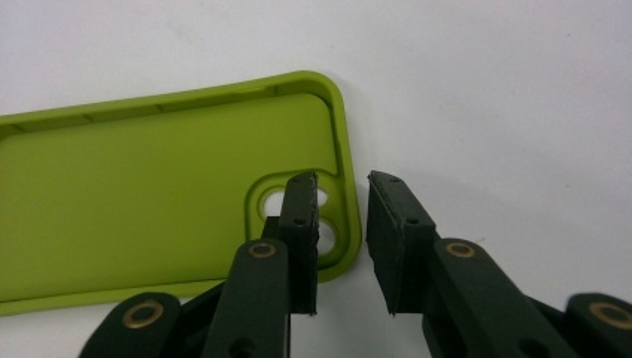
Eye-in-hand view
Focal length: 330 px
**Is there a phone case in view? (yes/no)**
Yes.

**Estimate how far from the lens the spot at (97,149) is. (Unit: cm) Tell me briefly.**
Estimated at 13.6 centimetres.

